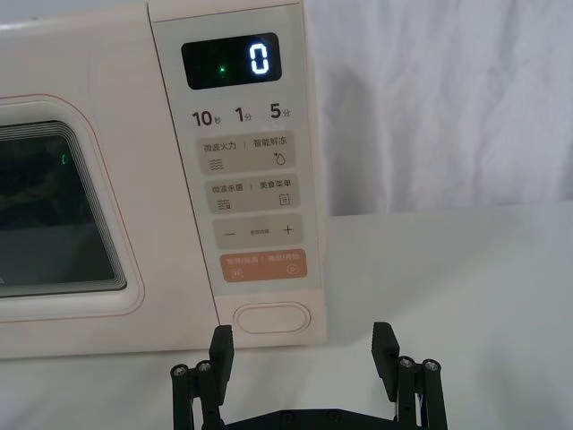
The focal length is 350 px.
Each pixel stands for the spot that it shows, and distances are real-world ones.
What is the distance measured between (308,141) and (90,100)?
0.129 m

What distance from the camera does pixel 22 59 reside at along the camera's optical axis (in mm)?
195

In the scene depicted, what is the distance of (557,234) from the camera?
41.0cm

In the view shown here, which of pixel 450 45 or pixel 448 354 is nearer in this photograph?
pixel 448 354

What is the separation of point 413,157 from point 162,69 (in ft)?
1.464

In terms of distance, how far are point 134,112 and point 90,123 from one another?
0.029 metres

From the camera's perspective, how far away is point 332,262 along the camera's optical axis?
403 mm

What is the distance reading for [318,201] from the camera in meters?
0.231

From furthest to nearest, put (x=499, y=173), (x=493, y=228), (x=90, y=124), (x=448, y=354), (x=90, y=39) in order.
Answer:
(x=499, y=173) > (x=493, y=228) > (x=448, y=354) > (x=90, y=124) > (x=90, y=39)

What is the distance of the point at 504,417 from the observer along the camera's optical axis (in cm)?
22.4

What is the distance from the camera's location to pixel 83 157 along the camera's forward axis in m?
0.220

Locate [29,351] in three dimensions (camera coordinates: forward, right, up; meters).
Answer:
(0.290, -0.213, -0.112)

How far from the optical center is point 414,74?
50.4cm

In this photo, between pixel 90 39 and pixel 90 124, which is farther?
pixel 90 124

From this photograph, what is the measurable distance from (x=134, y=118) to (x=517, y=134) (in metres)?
0.550

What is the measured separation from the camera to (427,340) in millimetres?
286

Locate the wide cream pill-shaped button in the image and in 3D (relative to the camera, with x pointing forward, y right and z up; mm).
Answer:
[273, 318], at (264, -9, -76)

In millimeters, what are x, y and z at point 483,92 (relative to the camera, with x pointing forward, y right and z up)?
(510, 288, 182)
